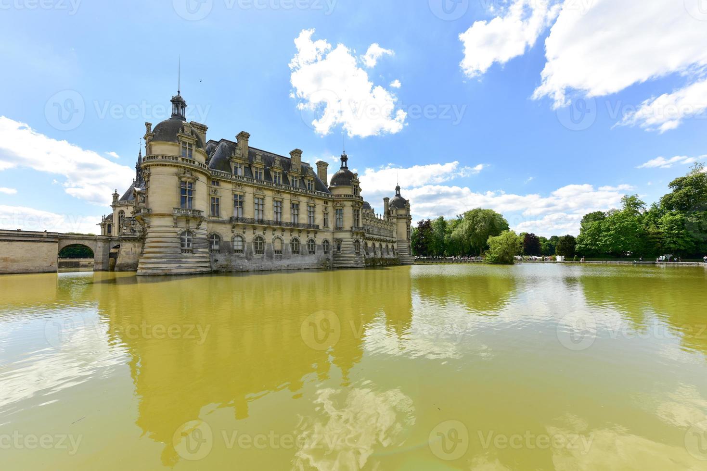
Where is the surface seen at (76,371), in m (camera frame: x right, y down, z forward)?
(-5.49, 2.71, 5.63)

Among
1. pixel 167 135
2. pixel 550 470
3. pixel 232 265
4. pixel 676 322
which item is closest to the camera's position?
pixel 550 470

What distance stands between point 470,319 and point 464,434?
21.8ft

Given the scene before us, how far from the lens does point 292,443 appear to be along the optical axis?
344cm

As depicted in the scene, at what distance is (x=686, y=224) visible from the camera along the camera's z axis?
5403 centimetres

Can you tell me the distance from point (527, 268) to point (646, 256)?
40283mm

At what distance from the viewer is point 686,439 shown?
3.54 metres

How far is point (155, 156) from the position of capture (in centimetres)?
2719

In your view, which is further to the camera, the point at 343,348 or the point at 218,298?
the point at 218,298

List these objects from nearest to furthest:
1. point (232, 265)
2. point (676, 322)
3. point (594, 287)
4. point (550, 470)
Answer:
point (550, 470) < point (676, 322) < point (594, 287) < point (232, 265)

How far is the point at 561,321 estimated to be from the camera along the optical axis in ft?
31.0

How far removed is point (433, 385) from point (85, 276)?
3797cm

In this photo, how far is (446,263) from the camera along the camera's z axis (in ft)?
238

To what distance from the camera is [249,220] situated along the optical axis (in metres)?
34.4

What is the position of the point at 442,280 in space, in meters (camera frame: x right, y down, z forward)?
(7.41, 3.77, 23.78)

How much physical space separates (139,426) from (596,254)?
87861 millimetres

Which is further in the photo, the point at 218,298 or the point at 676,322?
the point at 218,298

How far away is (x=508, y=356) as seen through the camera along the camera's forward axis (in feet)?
20.7

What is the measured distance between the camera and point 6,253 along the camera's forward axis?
30.6 m

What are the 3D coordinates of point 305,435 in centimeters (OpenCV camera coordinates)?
(-60, 252, 359)

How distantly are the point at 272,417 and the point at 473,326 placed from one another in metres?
6.96

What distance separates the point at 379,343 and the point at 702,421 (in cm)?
531

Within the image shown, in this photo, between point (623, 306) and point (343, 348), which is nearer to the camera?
point (343, 348)
